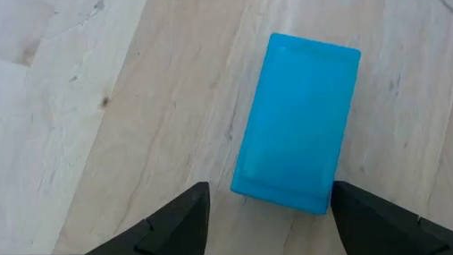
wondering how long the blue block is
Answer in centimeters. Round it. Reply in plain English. The estimated length of the blue block is 6 cm.
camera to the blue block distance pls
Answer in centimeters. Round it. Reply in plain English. By my estimate, the blue block is 10 cm from the camera.
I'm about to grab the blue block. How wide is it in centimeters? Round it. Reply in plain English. From the image, the width of the blue block is estimated at 3 cm.
